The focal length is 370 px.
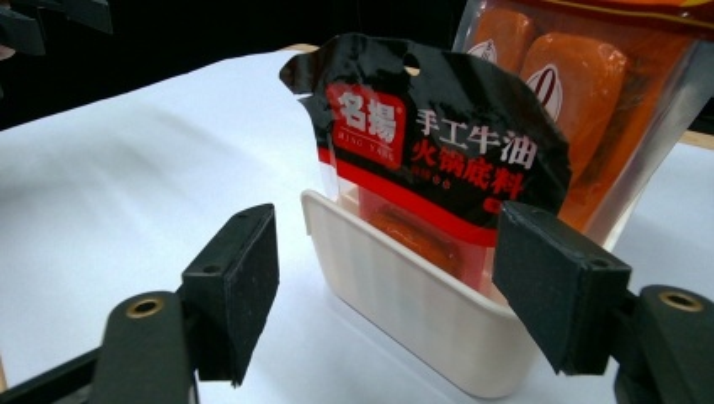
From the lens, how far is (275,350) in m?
0.214

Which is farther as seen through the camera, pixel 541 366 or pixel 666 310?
pixel 541 366

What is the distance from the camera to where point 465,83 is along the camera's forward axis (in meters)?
0.118

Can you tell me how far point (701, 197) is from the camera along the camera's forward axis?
0.971ft

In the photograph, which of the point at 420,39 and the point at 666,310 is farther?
the point at 420,39

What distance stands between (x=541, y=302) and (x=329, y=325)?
166 mm

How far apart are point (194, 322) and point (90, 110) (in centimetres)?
60.4

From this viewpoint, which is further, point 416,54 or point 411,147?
point 411,147

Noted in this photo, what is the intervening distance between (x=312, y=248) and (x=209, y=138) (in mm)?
232

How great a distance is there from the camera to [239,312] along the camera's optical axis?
0.219ft

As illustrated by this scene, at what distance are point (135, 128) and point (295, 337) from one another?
388mm

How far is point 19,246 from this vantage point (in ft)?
0.997

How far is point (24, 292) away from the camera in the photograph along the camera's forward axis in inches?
10.43

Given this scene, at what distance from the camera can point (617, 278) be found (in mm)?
66

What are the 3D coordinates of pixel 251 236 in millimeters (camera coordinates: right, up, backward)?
(-21, -7, -73)

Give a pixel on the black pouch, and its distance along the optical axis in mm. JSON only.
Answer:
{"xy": [438, 143], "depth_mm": 138}

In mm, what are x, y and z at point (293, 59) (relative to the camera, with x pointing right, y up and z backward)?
(-27, 61, -158)

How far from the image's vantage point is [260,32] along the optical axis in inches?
56.14
